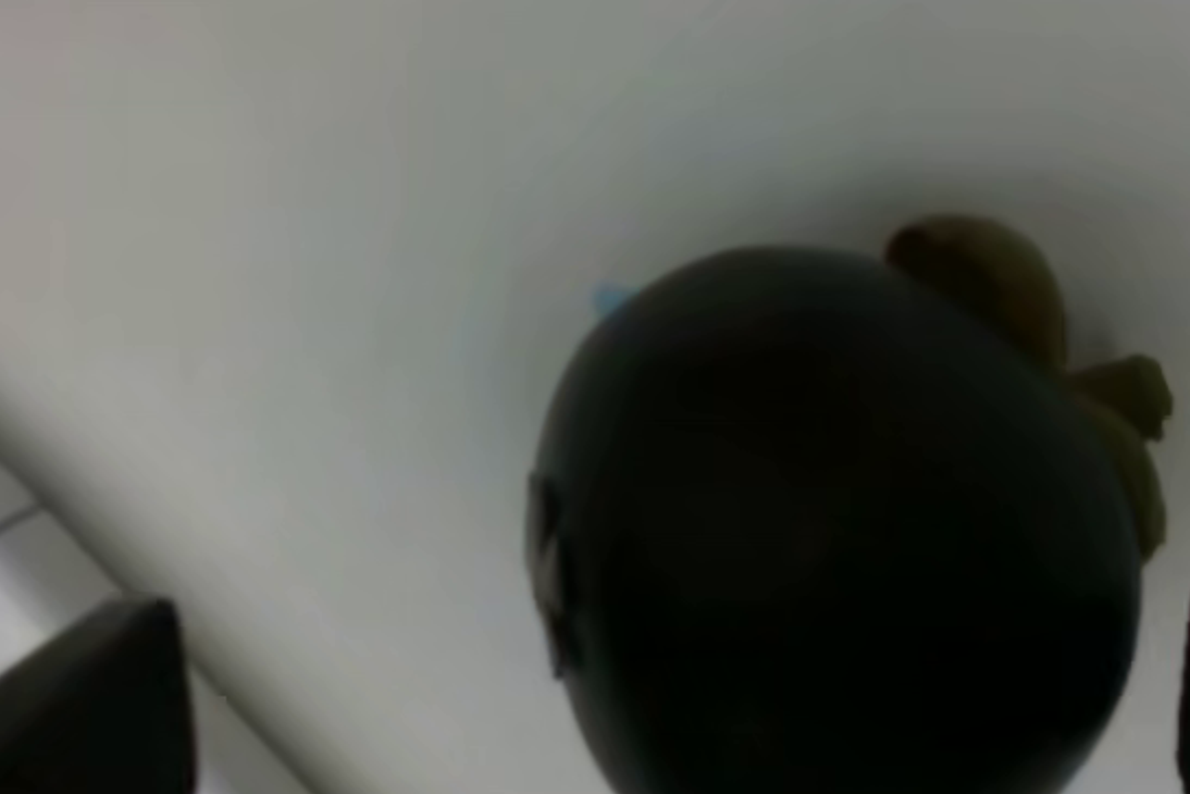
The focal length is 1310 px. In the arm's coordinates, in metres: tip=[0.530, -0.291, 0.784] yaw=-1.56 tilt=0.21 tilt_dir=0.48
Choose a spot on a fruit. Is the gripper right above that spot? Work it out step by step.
Fruit: at (840, 599)
Spot straight below the gripper: (693, 659)
Offset right in the image ≈ 0.013 m
Offset up in the image ≈ 0.009 m
Image right, in the arm's axes = (cos(yaw), sin(yaw)) = (cos(-1.56), sin(-1.56)) = (0.011, -1.000)
Image up, in the arm's axes = (-sin(yaw), cos(yaw)) = (1.000, 0.011)
Move = offset right * image right + offset up * image up = 0.013 * (0.011, -1.000) + 0.009 * (1.000, 0.011) = (0.009, -0.013) m
Goal = tip + move = (0.530, -0.291) + (0.009, -0.013) = (0.539, -0.304) m
Distance to move = sqrt(0.009^2 + (-0.013)^2) = 0.016 m
Lined up (within 0.02 m)? 0.016 < 0.02, so yes
